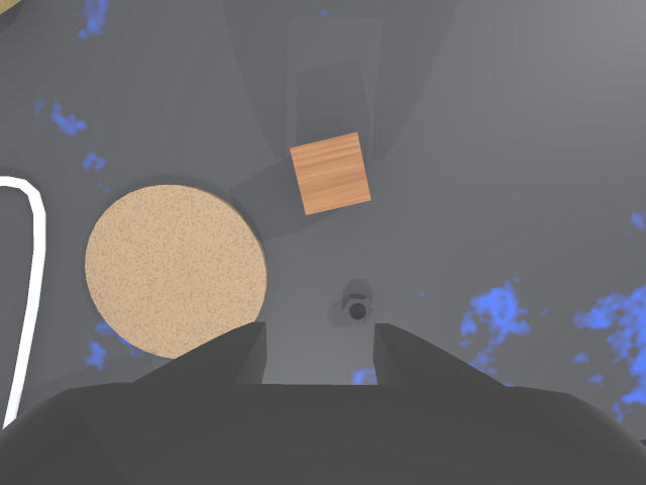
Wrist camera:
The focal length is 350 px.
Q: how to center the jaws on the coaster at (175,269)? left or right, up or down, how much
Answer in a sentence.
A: Move 0.070 m to the left and 0.008 m up.
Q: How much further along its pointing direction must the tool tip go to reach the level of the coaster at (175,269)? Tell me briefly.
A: 0.053 m ahead.
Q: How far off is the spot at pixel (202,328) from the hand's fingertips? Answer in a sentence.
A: The fingertips are 0.082 m from the spot at pixel (202,328).
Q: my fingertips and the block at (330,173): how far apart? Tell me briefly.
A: 0.063 m away.
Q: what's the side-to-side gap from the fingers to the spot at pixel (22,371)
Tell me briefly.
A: Approximately 0.154 m to the left.
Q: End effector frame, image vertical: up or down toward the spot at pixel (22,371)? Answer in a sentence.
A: The gripper should go down.
